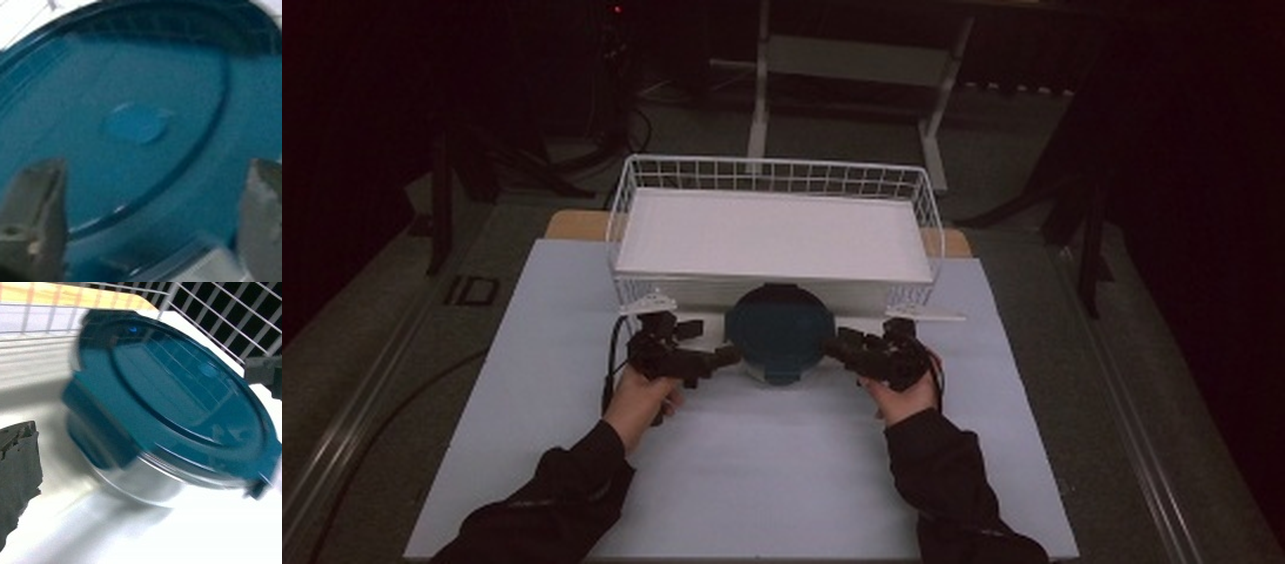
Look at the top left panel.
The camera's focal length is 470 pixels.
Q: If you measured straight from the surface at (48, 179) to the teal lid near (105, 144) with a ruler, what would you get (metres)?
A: Roughly 0.066 metres
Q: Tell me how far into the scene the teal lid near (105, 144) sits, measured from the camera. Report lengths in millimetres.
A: Roughly 149 millimetres
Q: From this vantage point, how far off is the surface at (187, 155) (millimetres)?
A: Roughly 119 millimetres
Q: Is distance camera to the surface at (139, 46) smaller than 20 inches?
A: Yes
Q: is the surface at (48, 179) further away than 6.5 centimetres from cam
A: Yes
